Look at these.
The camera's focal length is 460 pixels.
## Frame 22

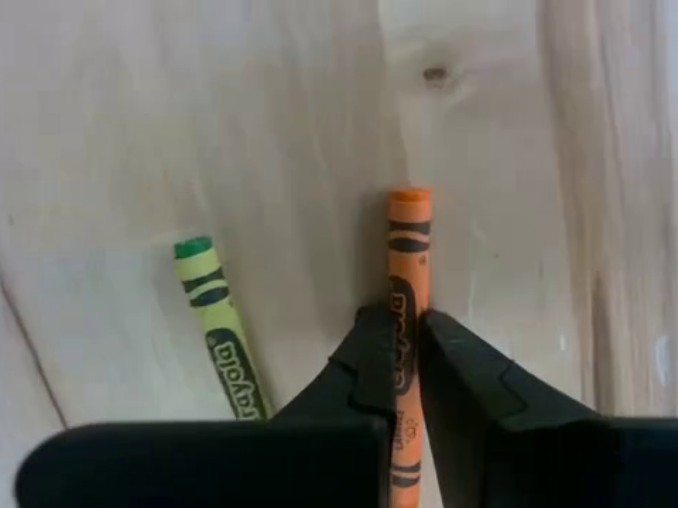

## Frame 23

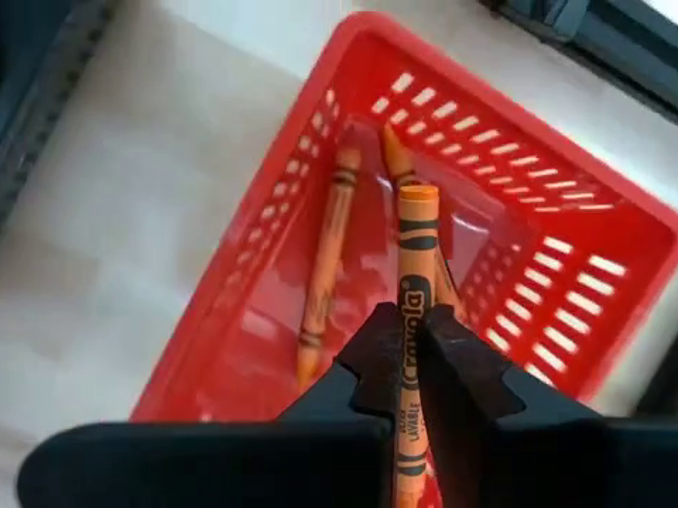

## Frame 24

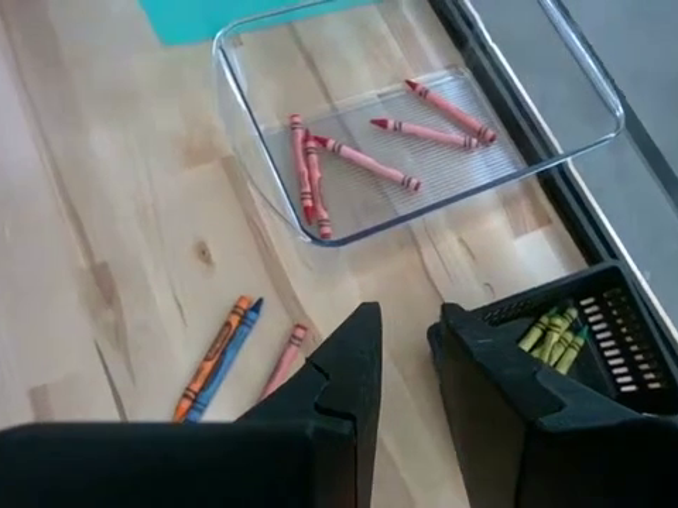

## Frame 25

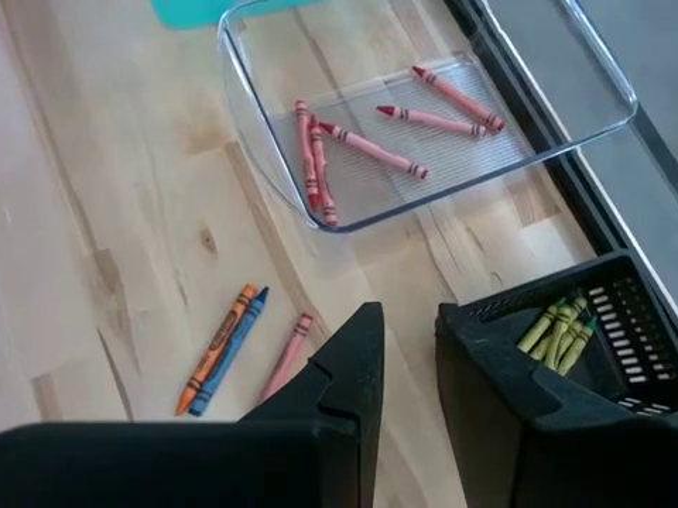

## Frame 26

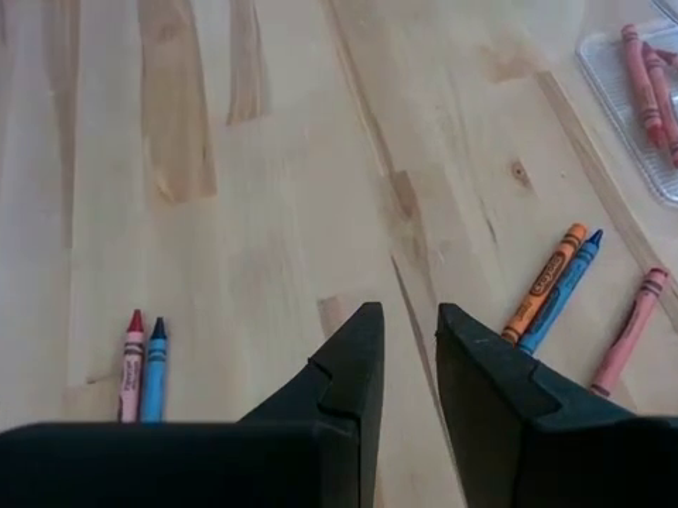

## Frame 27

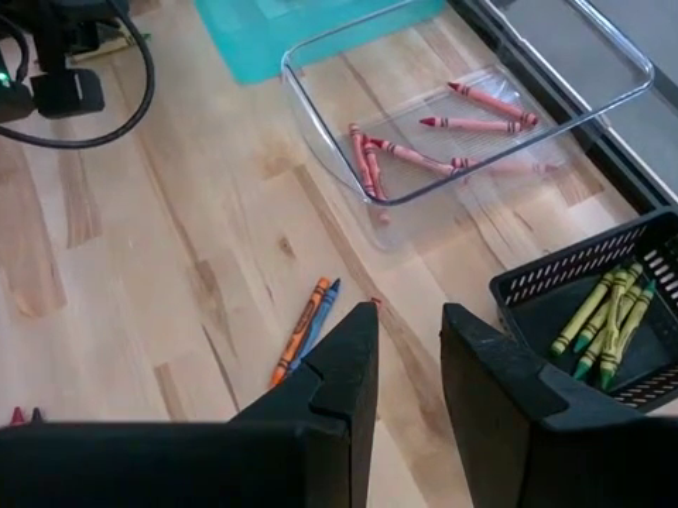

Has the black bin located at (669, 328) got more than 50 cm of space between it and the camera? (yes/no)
No.

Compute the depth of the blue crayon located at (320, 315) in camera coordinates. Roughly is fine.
Approx. 35 cm.

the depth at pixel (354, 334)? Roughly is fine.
Approx. 9 cm.

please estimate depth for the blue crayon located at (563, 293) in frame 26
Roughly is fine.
Approx. 22 cm.

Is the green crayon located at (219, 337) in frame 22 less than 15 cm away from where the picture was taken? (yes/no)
Yes.

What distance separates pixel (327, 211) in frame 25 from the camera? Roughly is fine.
Approx. 34 cm.

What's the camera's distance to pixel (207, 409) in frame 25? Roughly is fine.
Approx. 30 cm.

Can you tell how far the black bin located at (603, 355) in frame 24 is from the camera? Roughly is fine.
Approx. 33 cm.

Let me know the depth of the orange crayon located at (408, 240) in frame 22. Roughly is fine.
Approx. 9 cm.

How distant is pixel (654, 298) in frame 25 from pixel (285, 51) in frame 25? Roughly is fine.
Approx. 34 cm.

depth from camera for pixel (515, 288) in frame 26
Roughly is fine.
Approx. 23 cm.

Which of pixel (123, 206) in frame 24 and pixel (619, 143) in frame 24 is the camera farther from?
Pixel (619, 143) in frame 24.

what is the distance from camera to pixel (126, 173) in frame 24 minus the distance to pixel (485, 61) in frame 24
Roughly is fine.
Approx. -5 cm.

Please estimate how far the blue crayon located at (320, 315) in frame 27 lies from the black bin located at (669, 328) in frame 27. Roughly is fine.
Approx. 26 cm.

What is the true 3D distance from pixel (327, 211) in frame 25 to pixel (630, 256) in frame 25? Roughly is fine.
Approx. 22 cm.

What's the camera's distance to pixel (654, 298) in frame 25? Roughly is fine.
Approx. 29 cm.

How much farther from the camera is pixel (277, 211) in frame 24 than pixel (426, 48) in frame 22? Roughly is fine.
27 cm.

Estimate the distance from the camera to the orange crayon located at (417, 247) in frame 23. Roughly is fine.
Approx. 9 cm.

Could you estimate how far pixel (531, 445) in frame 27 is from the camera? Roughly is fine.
Approx. 6 cm.

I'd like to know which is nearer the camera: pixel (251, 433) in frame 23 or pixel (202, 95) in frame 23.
Pixel (251, 433) in frame 23.

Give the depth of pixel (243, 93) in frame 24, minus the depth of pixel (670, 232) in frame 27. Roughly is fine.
6 cm.

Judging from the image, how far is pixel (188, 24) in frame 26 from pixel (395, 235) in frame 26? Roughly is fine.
Approx. 23 cm.

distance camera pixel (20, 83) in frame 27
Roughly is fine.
Approx. 32 cm.

